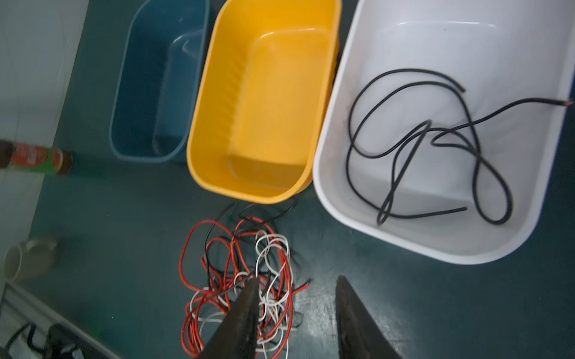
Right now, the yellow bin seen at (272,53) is 313 millimeters from the gripper tips.
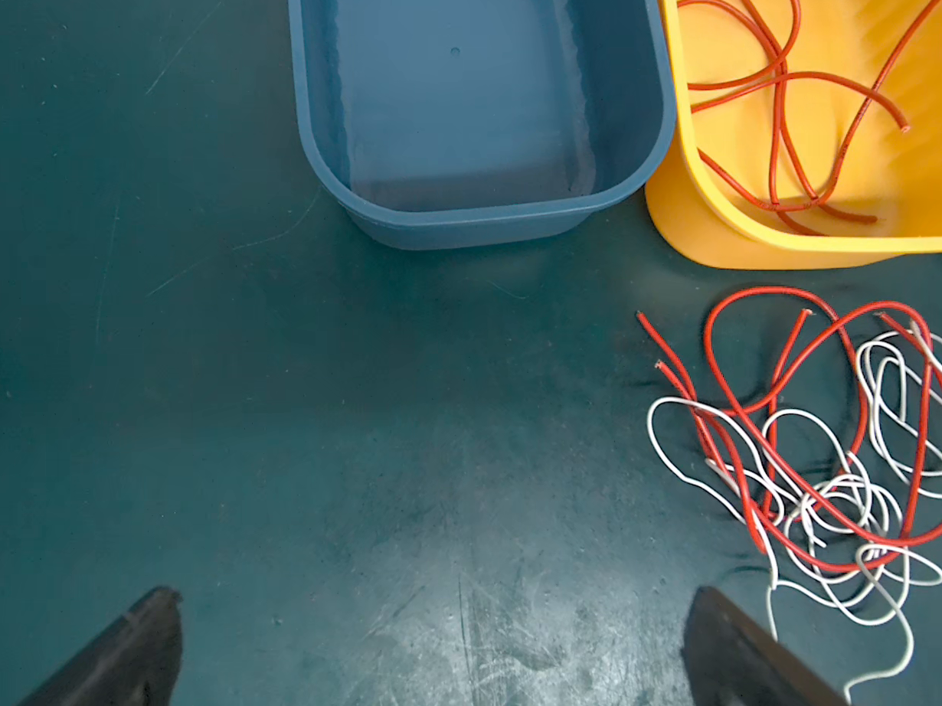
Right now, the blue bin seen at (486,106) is 259 millimeters from the gripper tips.
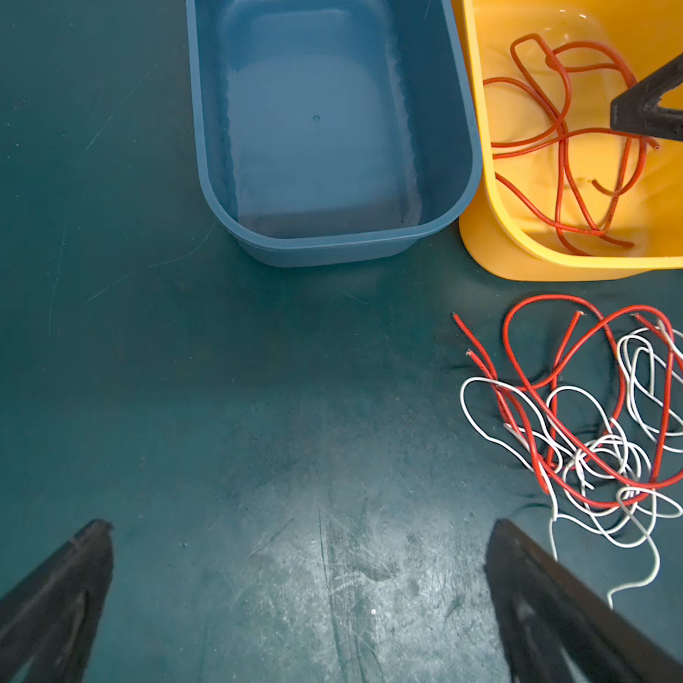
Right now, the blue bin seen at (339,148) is 265 millimeters from the gripper tips.
